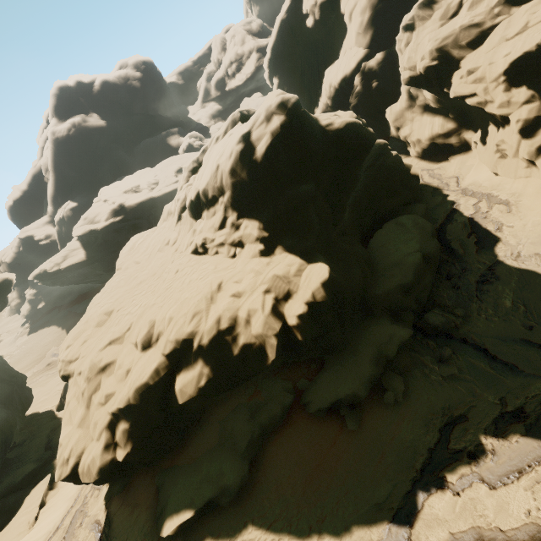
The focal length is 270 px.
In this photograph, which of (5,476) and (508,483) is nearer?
(508,483)

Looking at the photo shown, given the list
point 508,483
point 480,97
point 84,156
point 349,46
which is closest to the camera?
point 508,483

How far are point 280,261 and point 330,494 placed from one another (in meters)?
8.60

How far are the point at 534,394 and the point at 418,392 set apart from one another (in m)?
3.32

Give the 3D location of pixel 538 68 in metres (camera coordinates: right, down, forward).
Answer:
(14.01, -10.53, 14.12)

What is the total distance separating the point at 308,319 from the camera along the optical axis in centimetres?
1027

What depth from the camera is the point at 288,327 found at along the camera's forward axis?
10406 mm

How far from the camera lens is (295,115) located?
11.1 meters

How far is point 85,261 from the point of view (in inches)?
1692

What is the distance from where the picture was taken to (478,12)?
1642 cm

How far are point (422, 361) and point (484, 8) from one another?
21.2 metres

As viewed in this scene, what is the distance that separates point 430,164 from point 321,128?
60.5ft

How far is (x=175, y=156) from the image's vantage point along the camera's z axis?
59.9 metres

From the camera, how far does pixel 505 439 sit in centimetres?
825

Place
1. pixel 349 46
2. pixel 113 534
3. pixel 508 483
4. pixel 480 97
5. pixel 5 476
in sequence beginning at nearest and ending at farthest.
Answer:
pixel 508 483 → pixel 113 534 → pixel 480 97 → pixel 5 476 → pixel 349 46

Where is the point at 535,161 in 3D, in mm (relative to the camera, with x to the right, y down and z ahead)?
(13907, -5745, 14195)

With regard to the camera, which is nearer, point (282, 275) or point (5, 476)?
point (282, 275)

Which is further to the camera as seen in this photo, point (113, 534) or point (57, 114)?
point (57, 114)

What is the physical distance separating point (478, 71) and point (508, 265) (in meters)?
11.9

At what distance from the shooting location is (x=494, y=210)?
1559 cm

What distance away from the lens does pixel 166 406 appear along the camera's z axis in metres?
11.7

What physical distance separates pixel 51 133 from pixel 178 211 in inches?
2975

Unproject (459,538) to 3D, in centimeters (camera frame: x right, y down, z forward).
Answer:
(515, 732, 738)
